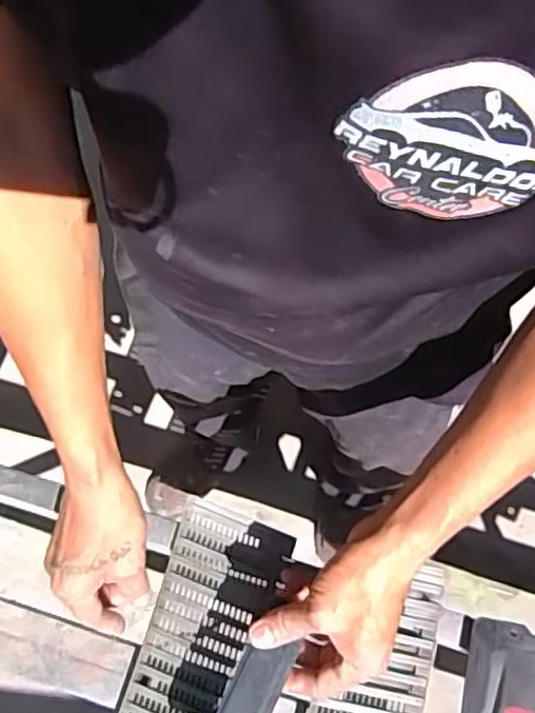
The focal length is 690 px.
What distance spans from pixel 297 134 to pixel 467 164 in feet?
0.22

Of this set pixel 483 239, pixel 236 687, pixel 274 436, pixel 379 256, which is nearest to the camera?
pixel 483 239

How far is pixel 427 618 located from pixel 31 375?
372 mm

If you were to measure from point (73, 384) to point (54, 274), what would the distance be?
0.08 metres

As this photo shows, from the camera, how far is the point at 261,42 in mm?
235

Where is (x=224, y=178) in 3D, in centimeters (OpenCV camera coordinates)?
(-1.9, -7.8, 30.9)

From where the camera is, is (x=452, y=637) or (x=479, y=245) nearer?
(x=479, y=245)

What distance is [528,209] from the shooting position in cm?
27.3

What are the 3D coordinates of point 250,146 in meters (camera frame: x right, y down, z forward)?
(-0.007, -0.085, 0.287)

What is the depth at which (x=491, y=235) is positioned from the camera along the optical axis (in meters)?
0.29

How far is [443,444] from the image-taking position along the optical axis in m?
0.44

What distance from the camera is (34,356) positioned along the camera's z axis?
45.0 cm

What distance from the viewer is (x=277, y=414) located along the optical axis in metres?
1.44

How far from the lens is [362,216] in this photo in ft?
0.99

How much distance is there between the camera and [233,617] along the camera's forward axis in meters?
0.57

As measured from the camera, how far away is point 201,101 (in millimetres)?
266

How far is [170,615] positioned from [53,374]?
24.1cm

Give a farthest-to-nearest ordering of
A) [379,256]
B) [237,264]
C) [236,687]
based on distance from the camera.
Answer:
[236,687], [237,264], [379,256]

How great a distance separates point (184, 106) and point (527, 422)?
0.26m

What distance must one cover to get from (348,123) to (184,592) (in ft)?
1.45

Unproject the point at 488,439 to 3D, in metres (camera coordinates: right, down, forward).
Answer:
(0.134, 0.051, 0.411)

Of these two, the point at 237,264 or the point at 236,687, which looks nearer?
the point at 237,264

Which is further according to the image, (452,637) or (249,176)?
(452,637)
